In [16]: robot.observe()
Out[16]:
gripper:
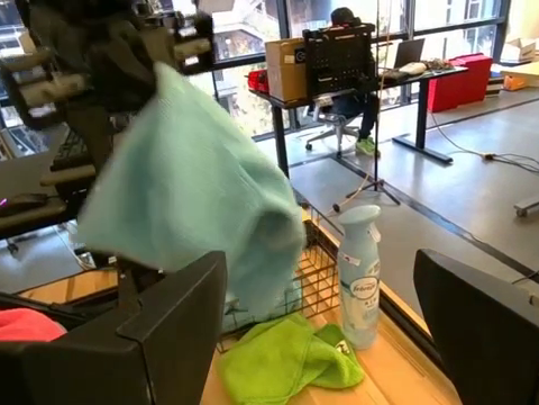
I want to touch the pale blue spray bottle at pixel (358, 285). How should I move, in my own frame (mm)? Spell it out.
right: eighty-two millimetres, down: two hundred twenty-seven millimetres, forward: three hundred thirty-three millimetres

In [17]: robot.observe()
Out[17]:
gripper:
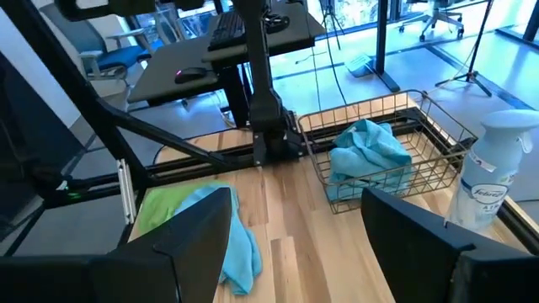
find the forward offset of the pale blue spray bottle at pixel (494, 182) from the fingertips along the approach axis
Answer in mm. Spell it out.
two hundred twenty-three millimetres

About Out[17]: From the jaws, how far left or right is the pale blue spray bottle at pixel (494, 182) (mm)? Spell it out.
right: two hundred seventy-seven millimetres

